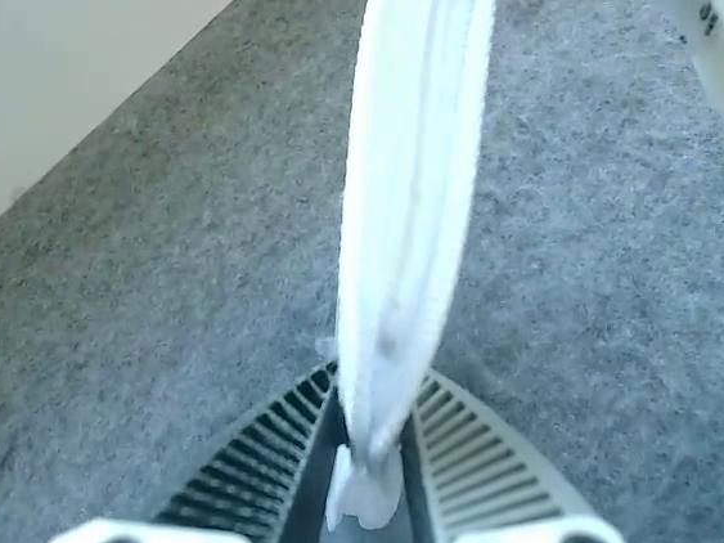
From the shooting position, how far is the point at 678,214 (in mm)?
263

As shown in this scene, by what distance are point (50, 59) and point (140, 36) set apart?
0.069 metres

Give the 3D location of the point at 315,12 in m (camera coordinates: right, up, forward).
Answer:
(-0.032, 0.178, 0.405)

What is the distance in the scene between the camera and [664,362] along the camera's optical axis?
9.46 inches

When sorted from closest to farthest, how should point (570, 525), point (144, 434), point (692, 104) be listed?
point (570, 525) < point (692, 104) < point (144, 434)

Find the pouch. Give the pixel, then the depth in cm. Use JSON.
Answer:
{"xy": [409, 214], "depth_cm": 9.3}

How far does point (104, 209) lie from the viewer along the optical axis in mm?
394

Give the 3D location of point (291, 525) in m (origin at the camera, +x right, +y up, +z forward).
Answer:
(-0.010, -0.038, 0.087)

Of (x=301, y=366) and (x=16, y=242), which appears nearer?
(x=301, y=366)

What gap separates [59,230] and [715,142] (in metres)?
0.393

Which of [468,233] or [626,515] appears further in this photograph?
[468,233]

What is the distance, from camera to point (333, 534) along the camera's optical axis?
0.257 metres

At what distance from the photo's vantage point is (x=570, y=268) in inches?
10.61

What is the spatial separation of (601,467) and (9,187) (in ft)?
1.431

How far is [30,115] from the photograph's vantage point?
44.4 cm

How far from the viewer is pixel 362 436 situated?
108 millimetres

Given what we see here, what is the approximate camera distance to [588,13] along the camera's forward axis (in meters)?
0.326
